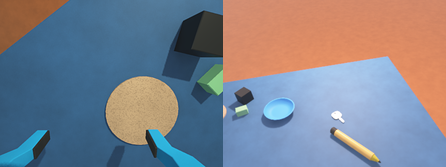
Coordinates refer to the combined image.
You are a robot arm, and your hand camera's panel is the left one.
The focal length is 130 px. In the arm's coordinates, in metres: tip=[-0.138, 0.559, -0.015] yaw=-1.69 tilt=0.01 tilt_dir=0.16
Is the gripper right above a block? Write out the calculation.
Block: at (213, 80)
Going straight down, the gripper lands at: (101, 110)
Gap right in the picture ≈ 0.130 m
Gap up in the picture ≈ 0.046 m
Picture right, in the arm's axes = (cos(yaw), sin(yaw)) = (cos(-1.69), sin(-1.69)) = (-0.119, -0.993)
Picture up, in the arm's axes = (-sin(yaw), cos(yaw)) = (0.993, -0.119)
Move = gap right × picture right + gap up × picture up = 0.130 × (-0.119, -0.993) + 0.046 × (0.993, -0.119) = (0.030, -0.135) m
Target = tip + move = (-0.138, 0.559) + (0.030, -0.135) = (-0.108, 0.424) m
Length of the move = √(0.030² + (-0.135)²) = 0.138 m
Lined up (within 0.02 m)? 0.138 ≥ 0.02, so no
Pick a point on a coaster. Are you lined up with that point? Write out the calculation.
Coaster: at (141, 109)
Going straight down, the gripper lands at: (101, 110)
Gap right in the picture ≈ 0.053 m
Gap up in the picture ≈ 0.003 m
Picture right, in the arm's axes = (cos(yaw), sin(yaw)) = (cos(-1.69), sin(-1.69)) = (-0.119, -0.993)
Picture up, in the arm's axes = (-sin(yaw), cos(yaw)) = (0.993, -0.119)
Move = gap right × picture right + gap up × picture up = 0.053 × (-0.119, -0.993) + 0.003 × (0.993, -0.119) = (-0.003, -0.053) m
Target = tip + move = (-0.138, 0.559) + (-0.003, -0.053) = (-0.141, 0.506) m
Length of the move = √((-0.003)² + (-0.053)²) = 0.053 m
Lined up (within 0.02 m)? 0.053 ≥ 0.02, so no
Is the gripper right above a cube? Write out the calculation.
Cube: at (201, 35)
Going straight down, the gripper lands at: (101, 110)
Gap right in the picture ≈ 0.099 m
Gap up in the picture ≈ 0.091 m
Picture right, in the arm's axes = (cos(yaw), sin(yaw)) = (cos(-1.69), sin(-1.69)) = (-0.119, -0.993)
Picture up, in the arm's axes = (-sin(yaw), cos(yaw)) = (0.993, -0.119)
Move = gap right × picture right + gap up × picture up = 0.099 × (-0.119, -0.993) + 0.091 × (0.993, -0.119) = (0.079, -0.109) m
Target = tip + move = (-0.138, 0.559) + (0.079, -0.109) = (-0.059, 0.450) m
Length of the move = √(0.079² + (-0.109)²) = 0.135 m
Lined up (within 0.02 m)? 0.135 ≥ 0.02, so no
